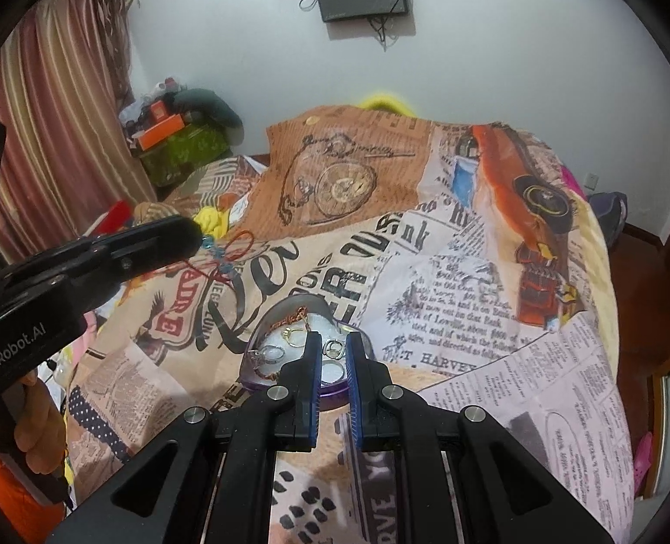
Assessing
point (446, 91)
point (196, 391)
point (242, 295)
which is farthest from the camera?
point (446, 91)

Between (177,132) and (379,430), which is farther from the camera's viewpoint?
(177,132)

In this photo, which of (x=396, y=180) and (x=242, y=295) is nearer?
(x=242, y=295)

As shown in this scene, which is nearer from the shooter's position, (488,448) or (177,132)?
(488,448)

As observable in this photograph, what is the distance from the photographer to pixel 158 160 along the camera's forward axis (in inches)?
49.77

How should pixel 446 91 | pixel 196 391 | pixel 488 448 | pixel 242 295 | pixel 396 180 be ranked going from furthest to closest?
1. pixel 446 91
2. pixel 396 180
3. pixel 242 295
4. pixel 196 391
5. pixel 488 448

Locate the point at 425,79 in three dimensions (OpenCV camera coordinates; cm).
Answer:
(43.0, -90.5, 96.4)

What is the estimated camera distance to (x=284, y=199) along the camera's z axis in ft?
1.80

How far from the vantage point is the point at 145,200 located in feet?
4.76

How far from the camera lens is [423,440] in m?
0.06

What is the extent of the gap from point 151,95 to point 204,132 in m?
0.47

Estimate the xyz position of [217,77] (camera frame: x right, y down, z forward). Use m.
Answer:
(-0.716, -1.214, 1.216)

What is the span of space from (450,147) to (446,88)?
717mm

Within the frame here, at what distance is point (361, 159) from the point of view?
52.4 cm

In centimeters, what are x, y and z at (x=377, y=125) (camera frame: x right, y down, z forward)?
(10.9, -36.7, 59.4)

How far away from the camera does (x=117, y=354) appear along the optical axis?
24.2cm

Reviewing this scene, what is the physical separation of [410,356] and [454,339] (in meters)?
0.04

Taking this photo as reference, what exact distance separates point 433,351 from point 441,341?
0.043 feet

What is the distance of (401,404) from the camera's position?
73 mm

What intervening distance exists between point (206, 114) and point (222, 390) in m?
1.62

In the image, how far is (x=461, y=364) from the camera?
7.66 inches

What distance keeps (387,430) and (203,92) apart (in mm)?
1734

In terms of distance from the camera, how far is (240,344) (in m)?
0.25
